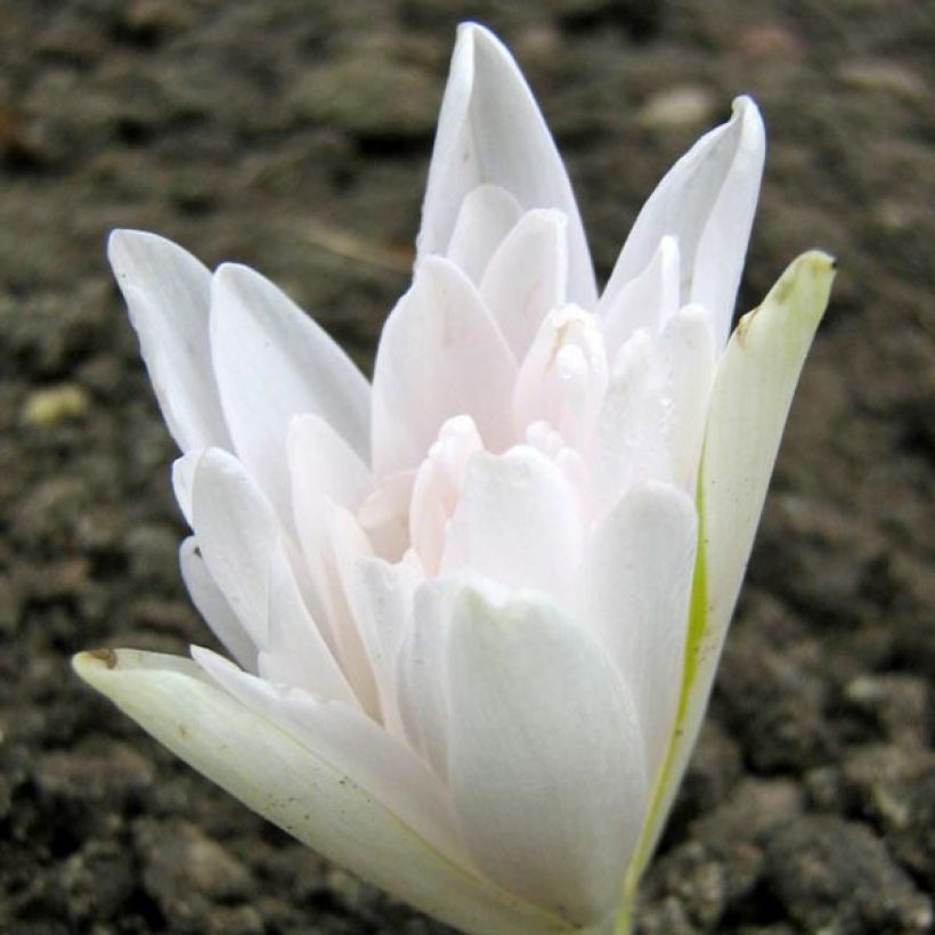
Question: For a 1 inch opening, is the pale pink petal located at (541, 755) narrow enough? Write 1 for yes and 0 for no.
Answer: 1

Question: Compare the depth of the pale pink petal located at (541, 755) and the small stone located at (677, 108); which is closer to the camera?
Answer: The pale pink petal is closest.

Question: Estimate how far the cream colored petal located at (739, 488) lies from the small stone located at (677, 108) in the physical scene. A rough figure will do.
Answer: My estimate is 7 inches.

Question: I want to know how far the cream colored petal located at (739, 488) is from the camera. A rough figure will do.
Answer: The depth is 8 inches.

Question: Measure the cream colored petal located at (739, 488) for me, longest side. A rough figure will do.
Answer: I make the cream colored petal located at (739, 488) about 2 inches.

